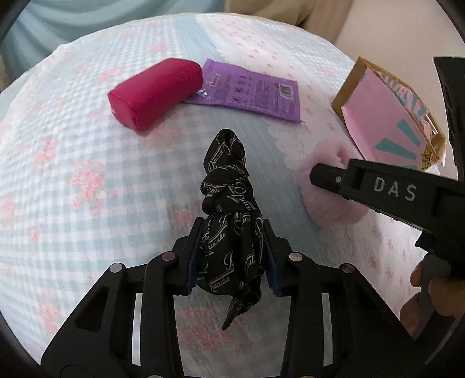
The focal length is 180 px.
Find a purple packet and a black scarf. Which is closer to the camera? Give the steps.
Purple packet: at (230, 85), depth ≈ 21.0 cm
Black scarf: at (231, 248), depth ≈ 8.7 cm
Depths: 8.7 < 21.0
Closer: black scarf
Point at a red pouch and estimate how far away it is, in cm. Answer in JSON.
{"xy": [144, 97], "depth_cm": 13.8}
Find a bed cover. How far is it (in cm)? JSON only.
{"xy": [92, 194], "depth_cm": 12.0}
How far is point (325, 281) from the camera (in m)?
0.062
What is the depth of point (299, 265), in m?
0.068
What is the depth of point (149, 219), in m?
0.120
